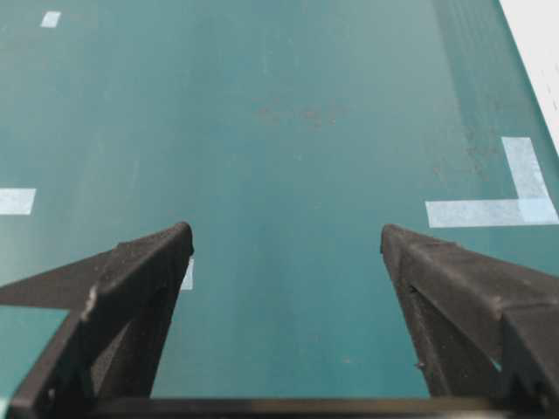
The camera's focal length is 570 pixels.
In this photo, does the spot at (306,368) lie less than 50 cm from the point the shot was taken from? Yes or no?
yes
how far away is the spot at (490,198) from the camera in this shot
About 32.3 cm from the camera.
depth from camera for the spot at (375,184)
Estimated at 32.8 cm.
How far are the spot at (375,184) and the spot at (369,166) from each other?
About 1.4 cm apart.
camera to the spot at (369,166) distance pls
I'd estimate 33.6 cm.
